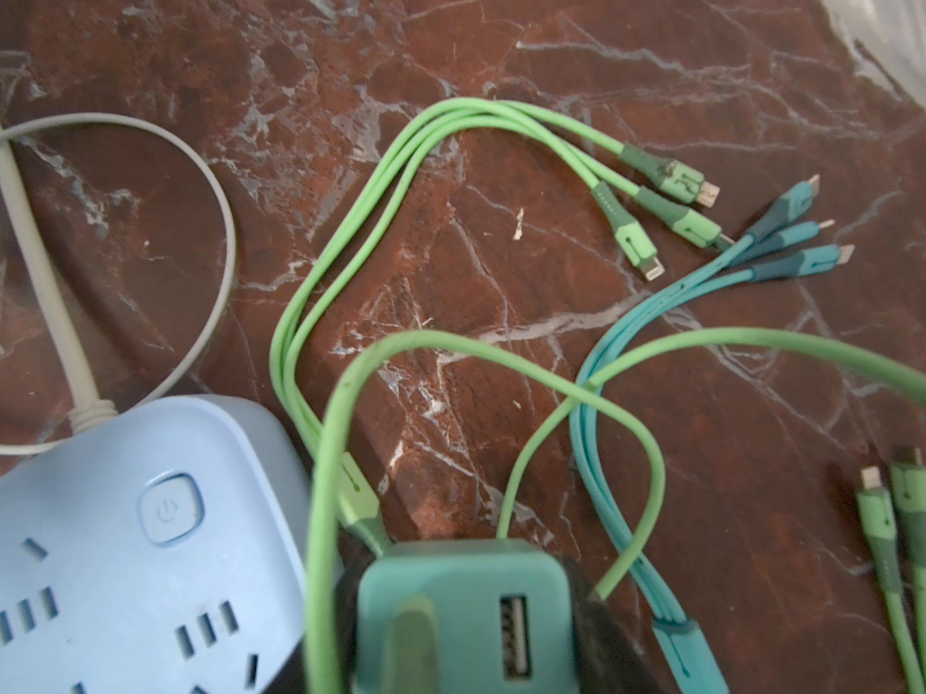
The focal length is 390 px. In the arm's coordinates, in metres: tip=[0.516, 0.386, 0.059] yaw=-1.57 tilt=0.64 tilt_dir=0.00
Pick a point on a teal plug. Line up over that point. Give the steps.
Teal plug: at (447, 606)
Where the gripper would land: (454, 572)
Error right in the picture ≈ -0.001 m
Error up in the picture ≈ 0.002 m
Picture right, in the arm's axes = (cos(yaw), sin(yaw)) = (cos(-1.57), sin(-1.57)) = (0.001, -1.000)
Picture up, in the arm's axes = (-sin(yaw), cos(yaw)) = (1.000, 0.001)
Move = error right × picture right + error up × picture up = -0.001 × (0.001, -1.000) + 0.002 × (1.000, 0.001) = (0.002, 0.001) m
Target = tip + move = (0.516, 0.386) + (0.002, 0.001) = (0.518, 0.387) m
Length of the move = √(0.002² + 0.001²) = 0.002 m
Lined up to begin with (within 0.02 m)? 0.002 < 0.02, so yes
